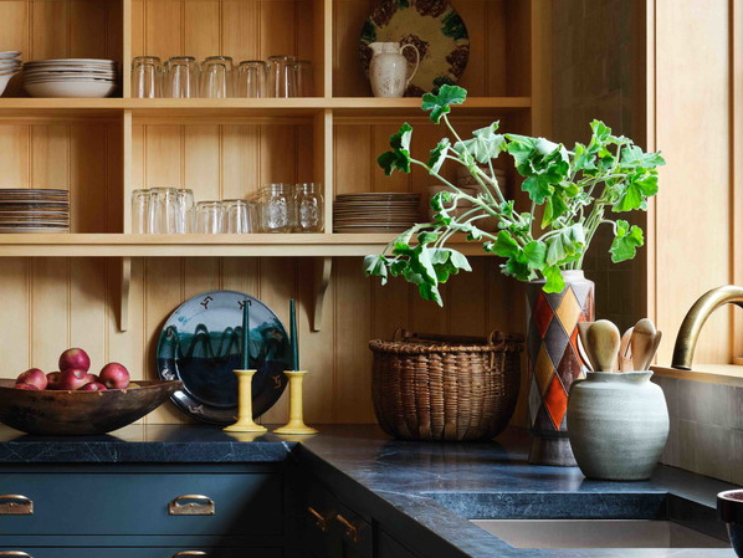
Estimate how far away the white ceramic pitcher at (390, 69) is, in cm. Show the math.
Edges: (392, 41), (392, 98)
Real size ≈ 15.1 cm
Apparent size = 98 − 41 = 57 px
Focal length ≈ 1290 px
Depth = focal length × real size / apparent size = 1290 × 15.1 / 57 = 341.7 cm
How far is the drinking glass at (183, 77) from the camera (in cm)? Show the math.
Edges: (180, 56), (180, 98)
Real size ≈ 11.2 cm
Apparent size = 98 − 56 = 42 px
Depth = focal length × real size / apparent size = 1290 × 11.2 / 42 = 344.0 cm
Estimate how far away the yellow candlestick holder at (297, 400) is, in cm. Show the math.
Edges: (295, 370), (294, 436)
Real size ≈ 17.1 cm
Apparent size = √((295 − 294)² + (436 − 370)²) = 66 px
Depth = focal length × real size / apparent size = 1290 × 17.1 / 66 = 334.2 cm
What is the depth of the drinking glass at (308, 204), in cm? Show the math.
Edges: (308, 182), (309, 233)
Real size ≈ 13.2 cm
Apparent size = √((309 − 308)² + (233 − 182)²) = 51 px
Depth = focal length × real size / apparent size = 1290 × 13.2 / 51 = 333.9 cm
